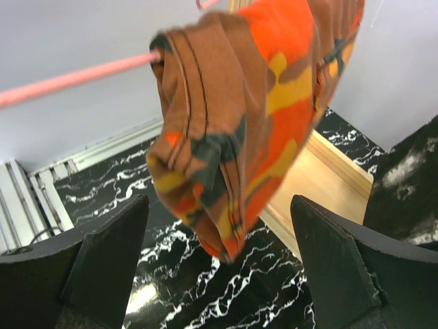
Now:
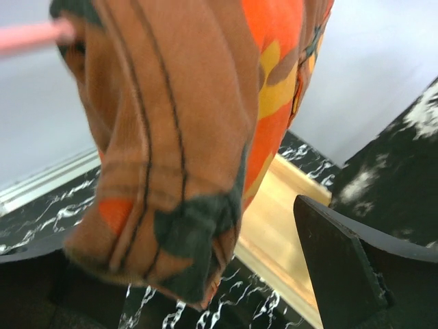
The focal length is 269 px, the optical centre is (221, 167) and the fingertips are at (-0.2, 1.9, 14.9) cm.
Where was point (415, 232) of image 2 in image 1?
out of view
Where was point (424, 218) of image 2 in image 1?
out of view
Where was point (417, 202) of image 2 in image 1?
out of view
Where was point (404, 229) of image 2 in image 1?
[435, 216]
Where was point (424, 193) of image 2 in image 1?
out of view
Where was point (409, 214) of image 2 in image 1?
out of view
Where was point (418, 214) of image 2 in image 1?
out of view
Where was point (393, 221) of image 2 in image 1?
[430, 205]
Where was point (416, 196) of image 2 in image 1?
out of view
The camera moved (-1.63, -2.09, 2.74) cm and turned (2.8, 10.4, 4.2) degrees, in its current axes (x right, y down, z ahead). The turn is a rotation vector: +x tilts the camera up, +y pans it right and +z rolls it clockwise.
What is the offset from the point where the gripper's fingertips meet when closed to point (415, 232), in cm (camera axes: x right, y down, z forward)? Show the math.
Same point in image 1: out of view, so can't triangulate
Depth ≈ 26.5 cm
Right of the camera ≈ 19.4 cm
Down from the camera ≈ 6.5 cm
Offset = (right, down, depth) - fingertips = (19.4, 6.5, 26.5) - (-0.2, 1.9, 14.9) = (19.6, 4.6, 11.6) cm
Between the fingers? no
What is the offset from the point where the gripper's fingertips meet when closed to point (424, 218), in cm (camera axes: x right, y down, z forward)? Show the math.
Same point in image 1: out of view, so can't triangulate
Depth ≈ 26.5 cm
Right of the camera ≈ 20.3 cm
Down from the camera ≈ 5.1 cm
Offset = (right, down, depth) - fingertips = (20.3, 5.1, 26.5) - (-0.2, 1.9, 14.9) = (20.5, 3.2, 11.6) cm
Between the fingers? no
